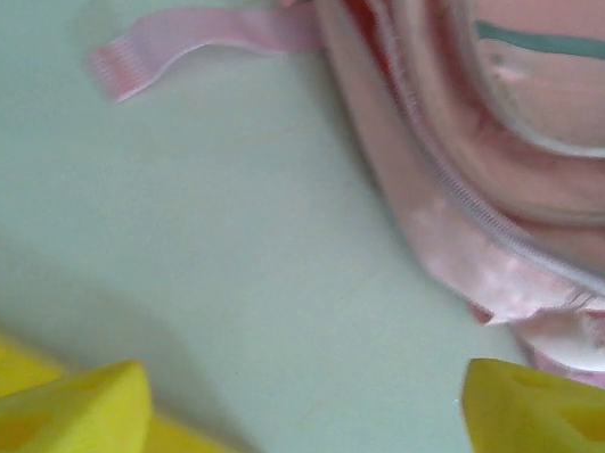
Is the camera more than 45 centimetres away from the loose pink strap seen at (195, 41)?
Nope.
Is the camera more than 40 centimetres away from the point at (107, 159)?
Nope.
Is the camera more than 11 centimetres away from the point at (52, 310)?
Yep.
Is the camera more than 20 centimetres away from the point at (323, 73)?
Yep.
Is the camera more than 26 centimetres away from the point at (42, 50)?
Nope.
